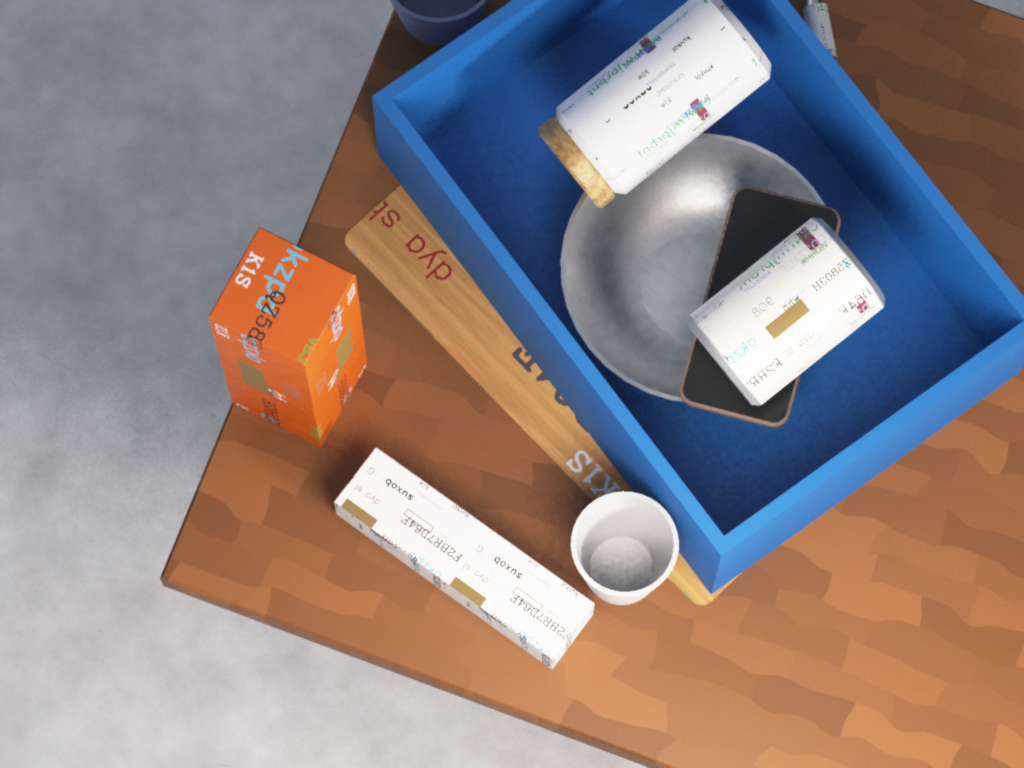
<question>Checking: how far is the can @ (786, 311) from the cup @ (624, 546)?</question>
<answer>The actual distance between the can @ (786, 311) and the cup @ (624, 546) is close to 0.21 m.</answer>
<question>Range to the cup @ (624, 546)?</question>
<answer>The camera sees the cup @ (624, 546) at a depth of 2.48 m.</answer>
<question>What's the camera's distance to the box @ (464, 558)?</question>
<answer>The box @ (464, 558) appears at a camera distance of 2.44 m.</answer>
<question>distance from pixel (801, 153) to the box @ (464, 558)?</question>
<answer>The straight-line distance between pixel (801, 153) and the box @ (464, 558) is 0.37 m.</answer>
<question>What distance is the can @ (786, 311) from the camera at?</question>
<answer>Relative to the camera, the can @ (786, 311) sits at a depth of 2.37 m.</answer>
